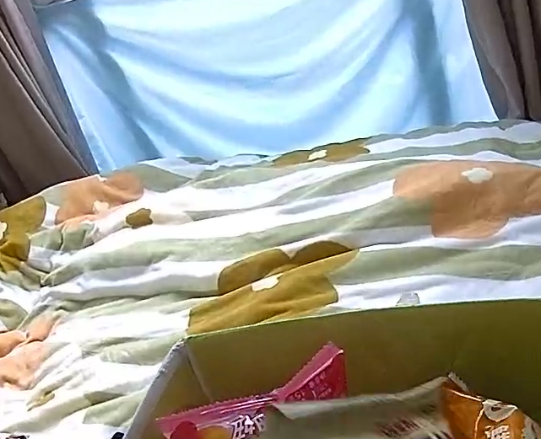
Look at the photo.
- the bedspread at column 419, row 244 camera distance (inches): 31.9
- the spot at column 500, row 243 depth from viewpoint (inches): 29.8
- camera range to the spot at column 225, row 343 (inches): 11.9
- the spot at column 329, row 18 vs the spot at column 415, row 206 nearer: spot at column 415, row 206
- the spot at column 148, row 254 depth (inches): 41.4
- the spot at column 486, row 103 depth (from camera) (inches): 54.1
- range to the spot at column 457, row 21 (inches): 50.7
